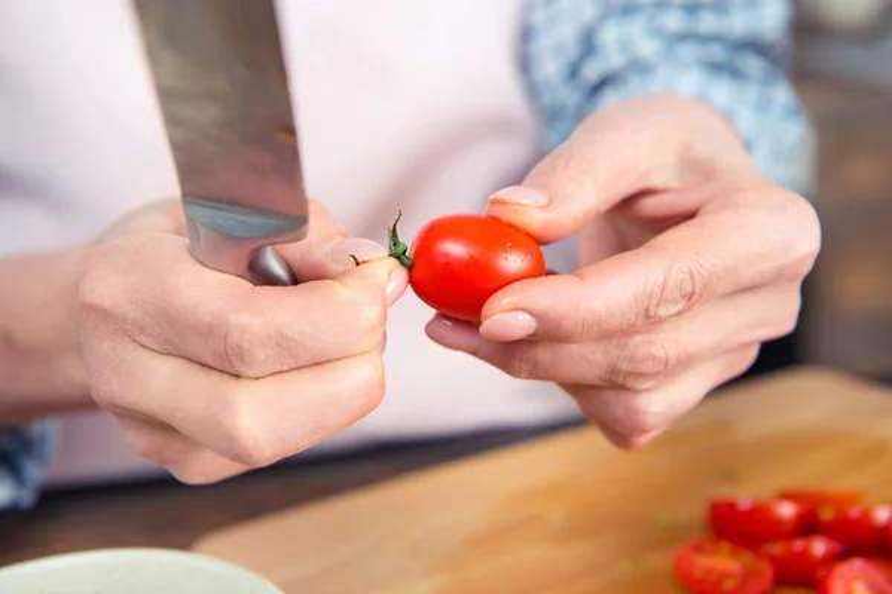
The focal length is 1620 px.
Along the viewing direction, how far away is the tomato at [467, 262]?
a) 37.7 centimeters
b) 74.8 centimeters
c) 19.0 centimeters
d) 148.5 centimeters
a
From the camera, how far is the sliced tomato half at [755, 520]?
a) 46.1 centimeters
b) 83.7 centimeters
a
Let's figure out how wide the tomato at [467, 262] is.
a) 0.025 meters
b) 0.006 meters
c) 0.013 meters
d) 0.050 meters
a
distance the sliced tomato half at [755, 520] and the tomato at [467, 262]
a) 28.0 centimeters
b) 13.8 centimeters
b
